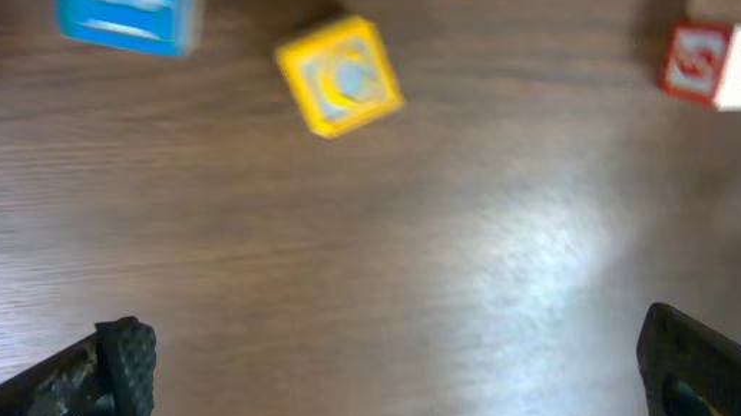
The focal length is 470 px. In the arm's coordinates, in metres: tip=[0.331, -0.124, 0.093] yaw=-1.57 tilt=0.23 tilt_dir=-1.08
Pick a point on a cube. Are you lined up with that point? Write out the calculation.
Cube: at (334, 63)
Going straight down, the gripper lands at: (327, 173)
Offset right in the picture ≈ 0.001 m
Offset up in the picture ≈ 0.048 m
Picture right, in the arm's axes = (cos(yaw), sin(yaw)) = (cos(-1.57), sin(-1.57)) = (0.001, -1.000)
Picture up, in the arm's axes = (-sin(yaw), cos(yaw)) = (1.000, 0.001)
Move = offset right × picture right + offset up × picture up = 0.001 × (0.001, -1.000) + 0.048 × (1.000, 0.001) = (0.048, -0.001) m
Target = tip + move = (0.331, -0.124) + (0.048, -0.001) = (0.379, -0.125) m
Distance to move = √(0.048² + (-0.001)²) = 0.048 m
Lined up (within 0.02 m)? 0.048 ≥ 0.02, so no
